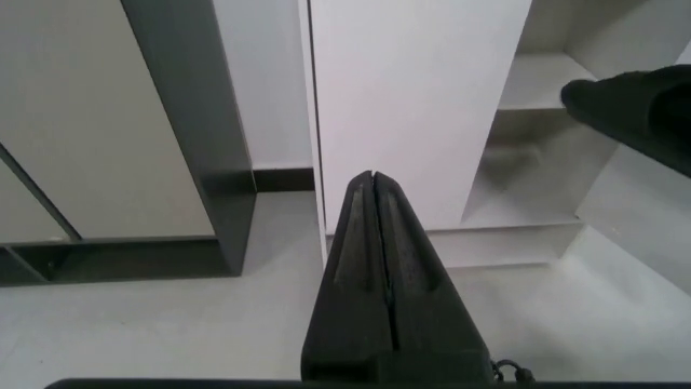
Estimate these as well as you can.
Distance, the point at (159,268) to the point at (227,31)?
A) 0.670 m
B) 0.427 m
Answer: B) 0.427 m
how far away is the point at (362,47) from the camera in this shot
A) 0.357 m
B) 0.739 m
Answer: A) 0.357 m
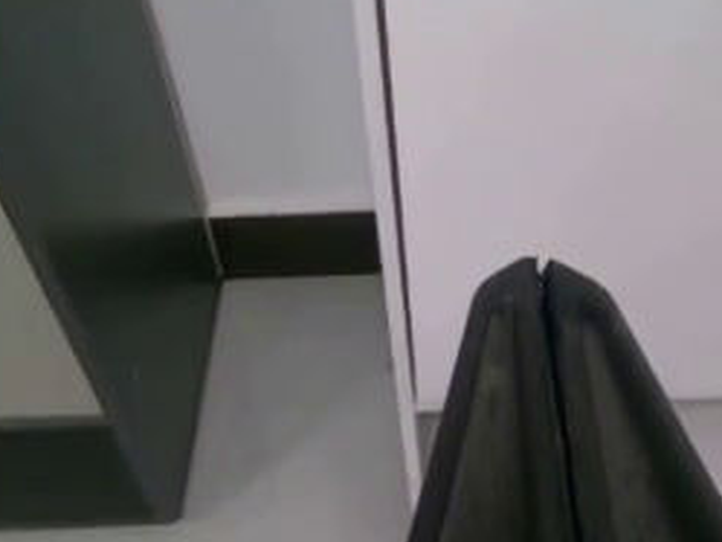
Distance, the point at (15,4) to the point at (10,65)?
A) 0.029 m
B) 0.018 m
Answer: A) 0.029 m
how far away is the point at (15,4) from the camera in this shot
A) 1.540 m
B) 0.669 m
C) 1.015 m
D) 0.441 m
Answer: D) 0.441 m
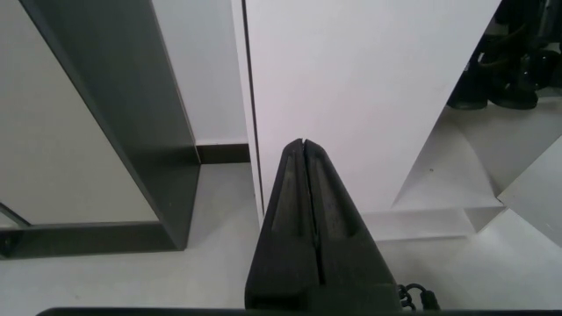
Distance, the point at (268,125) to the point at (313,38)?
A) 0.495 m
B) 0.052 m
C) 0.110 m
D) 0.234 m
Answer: C) 0.110 m
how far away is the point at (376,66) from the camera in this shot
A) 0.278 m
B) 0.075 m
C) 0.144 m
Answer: A) 0.278 m
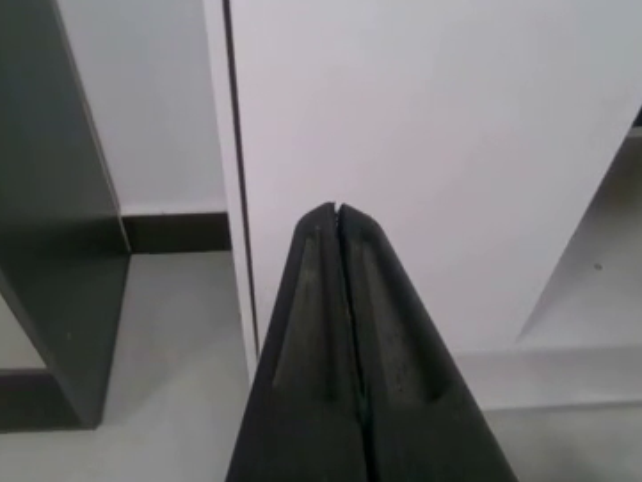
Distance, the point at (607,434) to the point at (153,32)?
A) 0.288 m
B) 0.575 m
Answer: B) 0.575 m
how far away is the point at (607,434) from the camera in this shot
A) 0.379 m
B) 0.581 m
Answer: B) 0.581 m
